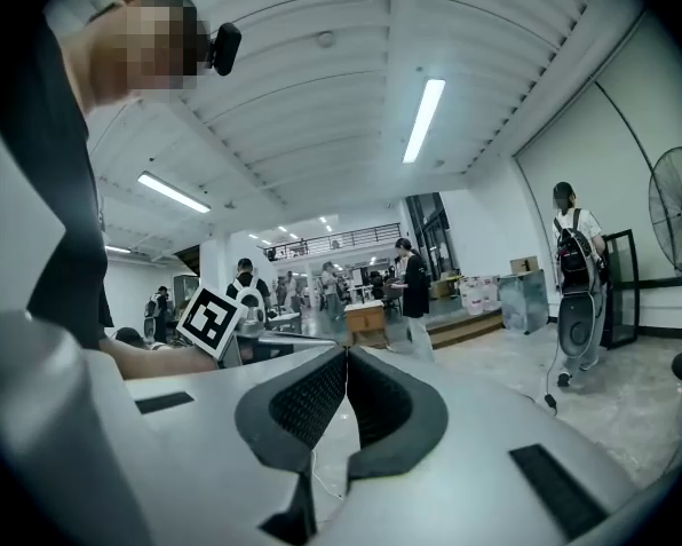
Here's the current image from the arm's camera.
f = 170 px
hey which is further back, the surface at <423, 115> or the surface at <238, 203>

the surface at <238, 203>

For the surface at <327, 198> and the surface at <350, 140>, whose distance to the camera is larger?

the surface at <327, 198>

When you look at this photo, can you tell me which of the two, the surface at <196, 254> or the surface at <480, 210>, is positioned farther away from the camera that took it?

the surface at <196, 254>

